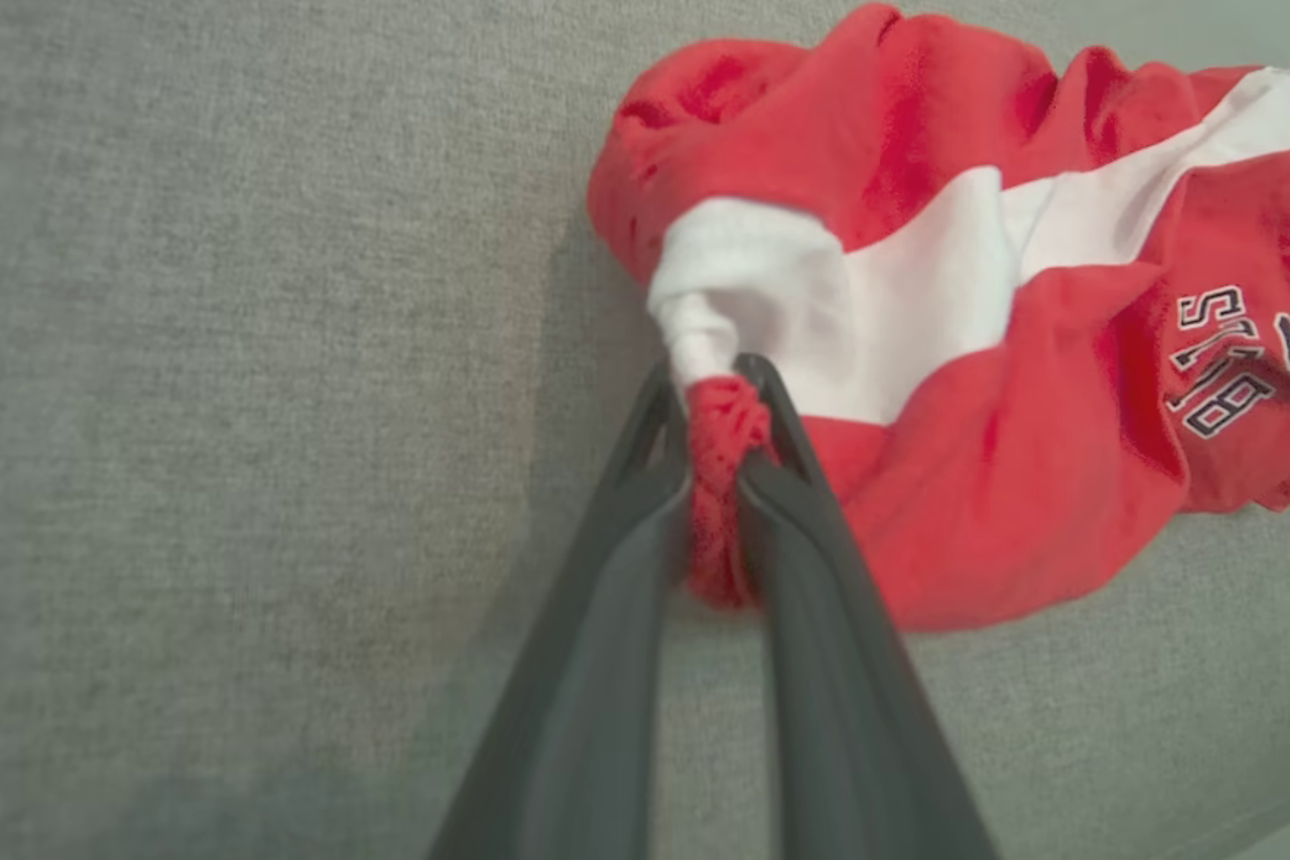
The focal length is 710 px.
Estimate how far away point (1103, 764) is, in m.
0.183
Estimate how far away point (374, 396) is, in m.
0.130
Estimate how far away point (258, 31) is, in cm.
14.4
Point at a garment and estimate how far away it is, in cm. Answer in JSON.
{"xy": [1044, 320], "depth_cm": 14.9}
